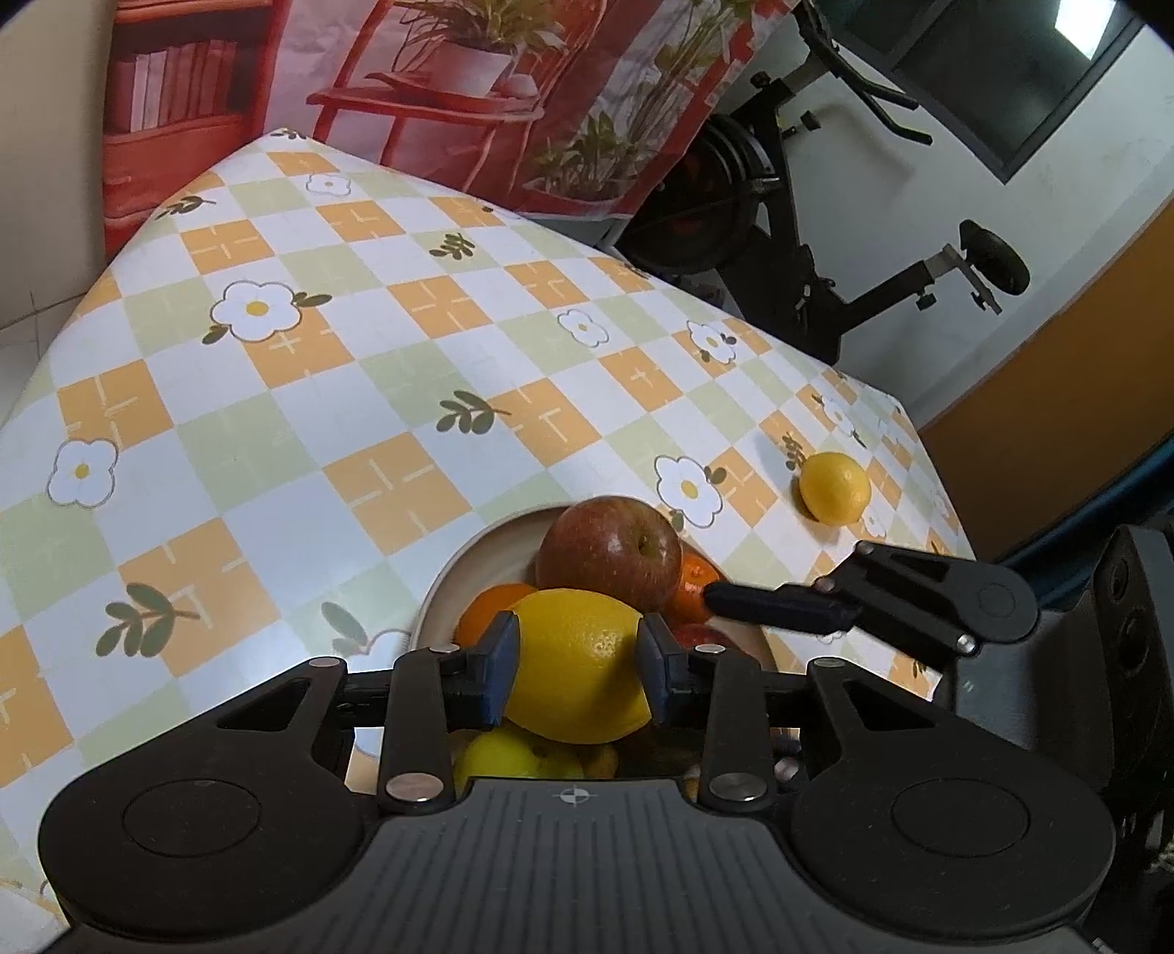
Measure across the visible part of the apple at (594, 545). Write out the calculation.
Real size ≈ 6.2 cm
Edge pixels: (546, 534), (680, 565)
Apparent size = √((680 − 546)² + (565 − 534)²) = 138 px
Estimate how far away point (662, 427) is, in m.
0.384
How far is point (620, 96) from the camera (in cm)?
87.4
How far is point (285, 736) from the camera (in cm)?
6.7
